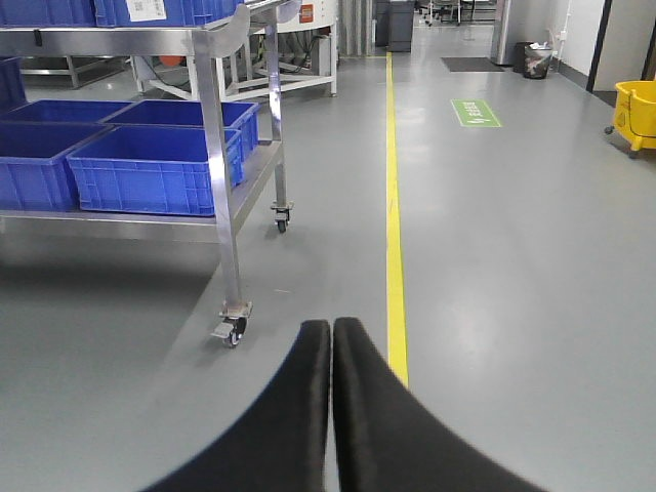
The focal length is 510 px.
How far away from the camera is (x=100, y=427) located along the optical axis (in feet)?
4.143

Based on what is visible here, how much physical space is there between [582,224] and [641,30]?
9.520ft

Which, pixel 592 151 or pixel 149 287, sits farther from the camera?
pixel 592 151

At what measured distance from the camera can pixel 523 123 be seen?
11.795ft

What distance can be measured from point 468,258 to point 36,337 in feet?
4.972

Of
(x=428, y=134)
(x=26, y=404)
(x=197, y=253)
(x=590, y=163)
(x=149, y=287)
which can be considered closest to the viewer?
(x=26, y=404)

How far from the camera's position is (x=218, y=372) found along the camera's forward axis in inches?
56.30

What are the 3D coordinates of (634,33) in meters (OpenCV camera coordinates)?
(2.543, -1.614, 4.139)

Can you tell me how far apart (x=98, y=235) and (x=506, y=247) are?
1.499 metres

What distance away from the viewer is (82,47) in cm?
117.1

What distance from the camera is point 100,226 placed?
4.667ft

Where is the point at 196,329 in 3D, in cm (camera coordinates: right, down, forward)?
(-40.2, 31.3, 160.0)

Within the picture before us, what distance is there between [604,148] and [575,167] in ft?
1.442

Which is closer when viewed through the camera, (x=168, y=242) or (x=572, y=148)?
(x=168, y=242)

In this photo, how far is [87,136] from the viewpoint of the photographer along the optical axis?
168.9 centimetres

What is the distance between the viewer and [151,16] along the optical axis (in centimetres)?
132.5

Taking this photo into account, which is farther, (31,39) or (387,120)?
(387,120)

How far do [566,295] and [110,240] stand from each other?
1.758 m

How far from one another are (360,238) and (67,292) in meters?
1.117

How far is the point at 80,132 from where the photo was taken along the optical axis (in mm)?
1687

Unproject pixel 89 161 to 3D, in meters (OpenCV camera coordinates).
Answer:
(-0.647, -0.191, 1.409)

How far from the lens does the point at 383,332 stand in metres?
1.575

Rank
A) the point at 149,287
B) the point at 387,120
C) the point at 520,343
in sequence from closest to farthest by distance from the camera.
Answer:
the point at 520,343 → the point at 149,287 → the point at 387,120
